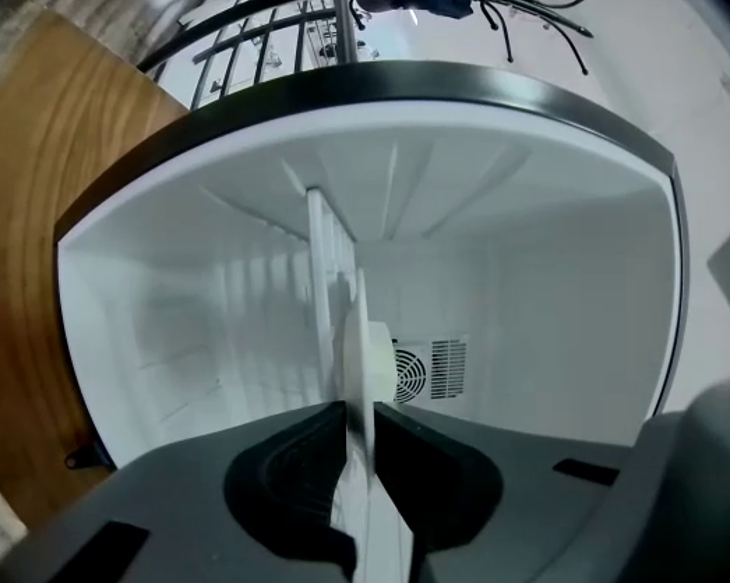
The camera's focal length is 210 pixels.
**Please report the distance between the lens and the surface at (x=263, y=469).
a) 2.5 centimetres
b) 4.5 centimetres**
b

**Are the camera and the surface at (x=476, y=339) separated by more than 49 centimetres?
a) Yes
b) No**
b

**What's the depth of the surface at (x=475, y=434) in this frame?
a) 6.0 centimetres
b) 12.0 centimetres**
a

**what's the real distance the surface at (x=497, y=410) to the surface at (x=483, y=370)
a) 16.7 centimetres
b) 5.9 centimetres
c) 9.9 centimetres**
b

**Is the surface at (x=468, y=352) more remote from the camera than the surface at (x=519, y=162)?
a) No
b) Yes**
b

